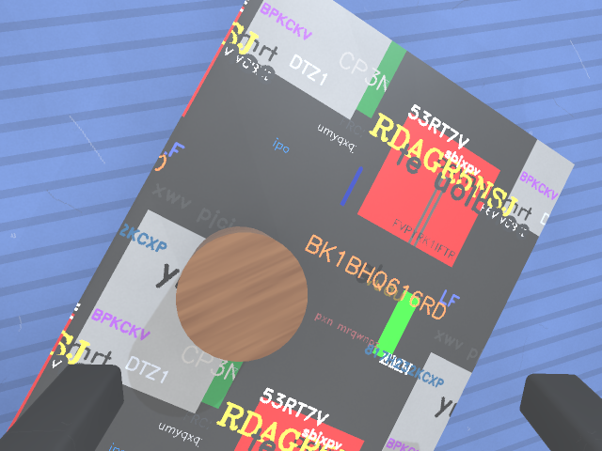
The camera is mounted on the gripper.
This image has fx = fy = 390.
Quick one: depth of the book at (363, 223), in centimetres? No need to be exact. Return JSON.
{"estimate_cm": 13}

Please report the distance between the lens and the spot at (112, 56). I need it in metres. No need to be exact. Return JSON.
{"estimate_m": 0.13}

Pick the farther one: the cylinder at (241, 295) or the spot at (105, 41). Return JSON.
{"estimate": "spot at (105, 41)"}

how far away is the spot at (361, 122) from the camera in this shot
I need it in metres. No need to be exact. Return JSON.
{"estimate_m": 0.13}

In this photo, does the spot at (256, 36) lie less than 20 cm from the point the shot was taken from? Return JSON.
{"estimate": true}

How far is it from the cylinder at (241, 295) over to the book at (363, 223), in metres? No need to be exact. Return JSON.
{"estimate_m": 0.05}

